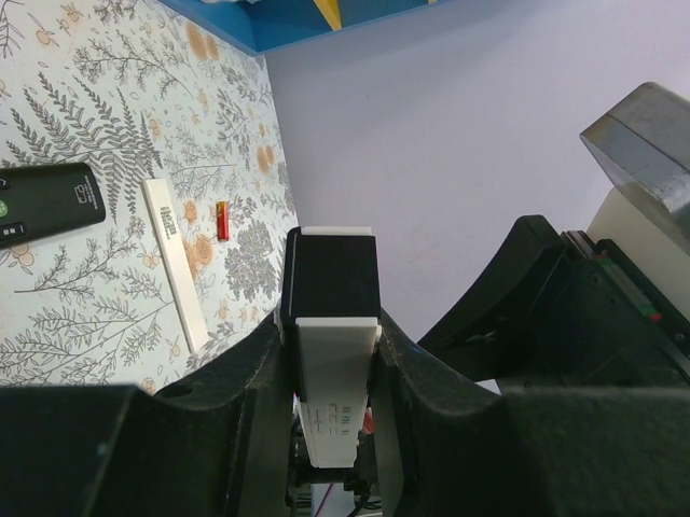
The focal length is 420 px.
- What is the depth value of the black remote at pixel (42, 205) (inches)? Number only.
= 9.0
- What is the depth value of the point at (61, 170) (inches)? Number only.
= 9.7
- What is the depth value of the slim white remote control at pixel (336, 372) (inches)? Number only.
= 4.5
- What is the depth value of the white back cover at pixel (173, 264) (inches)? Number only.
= 13.9
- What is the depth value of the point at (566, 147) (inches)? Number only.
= 26.5
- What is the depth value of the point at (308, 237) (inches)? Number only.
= 4.2
